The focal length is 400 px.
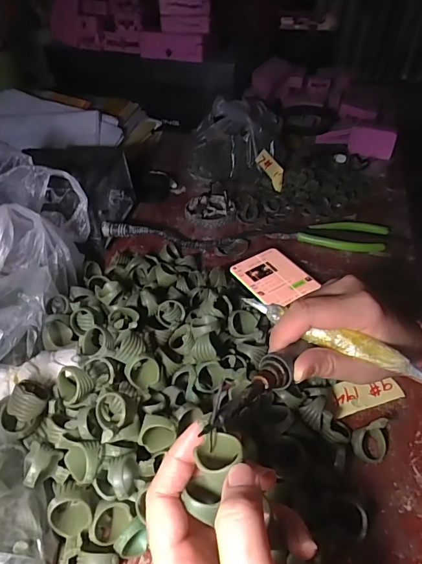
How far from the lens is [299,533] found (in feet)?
0.625

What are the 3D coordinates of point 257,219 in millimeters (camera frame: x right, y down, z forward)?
(63, -85, 538)

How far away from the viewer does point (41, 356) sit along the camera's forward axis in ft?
1.077

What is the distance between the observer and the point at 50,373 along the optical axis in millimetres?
318

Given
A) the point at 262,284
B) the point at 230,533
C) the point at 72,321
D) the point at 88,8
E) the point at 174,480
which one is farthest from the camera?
the point at 88,8

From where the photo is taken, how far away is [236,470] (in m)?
0.192

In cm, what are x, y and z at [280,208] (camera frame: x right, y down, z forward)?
(9.9, -10.5, 56.5)

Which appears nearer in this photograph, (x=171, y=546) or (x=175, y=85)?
(x=171, y=546)

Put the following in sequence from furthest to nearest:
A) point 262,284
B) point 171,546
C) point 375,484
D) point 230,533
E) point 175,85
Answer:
point 175,85 → point 262,284 → point 375,484 → point 171,546 → point 230,533

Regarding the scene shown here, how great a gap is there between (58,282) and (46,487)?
0.192m

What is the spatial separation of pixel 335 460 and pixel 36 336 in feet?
0.856

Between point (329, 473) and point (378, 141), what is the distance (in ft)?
1.969

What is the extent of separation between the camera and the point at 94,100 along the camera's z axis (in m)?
0.745

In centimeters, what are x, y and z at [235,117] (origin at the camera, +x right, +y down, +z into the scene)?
(3.7, -24.4, 58.8)

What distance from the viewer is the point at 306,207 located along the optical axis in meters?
0.566

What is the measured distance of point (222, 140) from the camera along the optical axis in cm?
61.5

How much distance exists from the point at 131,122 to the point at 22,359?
52.0cm

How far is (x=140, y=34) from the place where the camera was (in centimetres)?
63.8

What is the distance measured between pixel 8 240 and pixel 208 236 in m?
0.254

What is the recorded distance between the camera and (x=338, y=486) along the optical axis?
0.899ft

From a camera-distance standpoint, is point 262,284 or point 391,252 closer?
point 262,284

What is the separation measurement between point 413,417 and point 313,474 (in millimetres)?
117

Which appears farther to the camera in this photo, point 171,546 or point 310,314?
point 310,314
